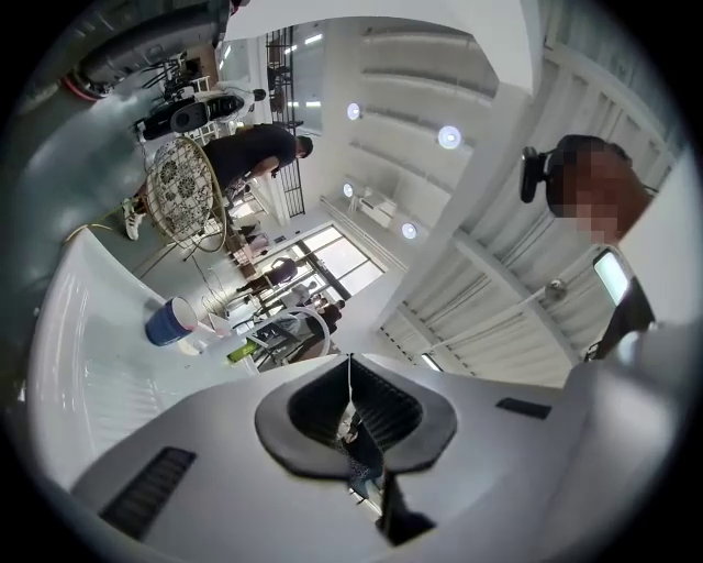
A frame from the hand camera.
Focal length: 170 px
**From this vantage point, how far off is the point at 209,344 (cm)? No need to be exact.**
39 centimeters

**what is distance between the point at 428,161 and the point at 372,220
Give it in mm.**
2883 millimeters

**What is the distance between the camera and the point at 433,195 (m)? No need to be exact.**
4.01 meters

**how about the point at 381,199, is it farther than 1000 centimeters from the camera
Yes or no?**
No

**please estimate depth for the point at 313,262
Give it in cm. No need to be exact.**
572 centimeters

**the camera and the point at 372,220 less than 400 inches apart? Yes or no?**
Yes

